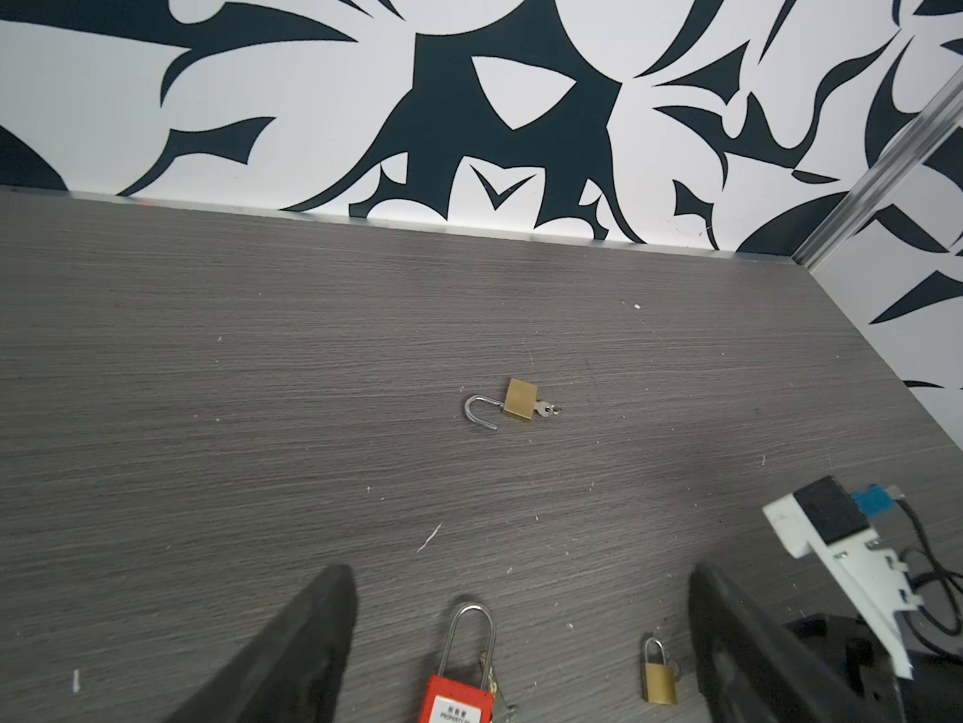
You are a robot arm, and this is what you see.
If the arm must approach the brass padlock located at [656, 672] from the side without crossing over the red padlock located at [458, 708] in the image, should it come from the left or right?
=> right
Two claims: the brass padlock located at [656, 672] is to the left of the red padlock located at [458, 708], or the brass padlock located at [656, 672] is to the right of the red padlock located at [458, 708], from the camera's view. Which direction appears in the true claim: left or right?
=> right
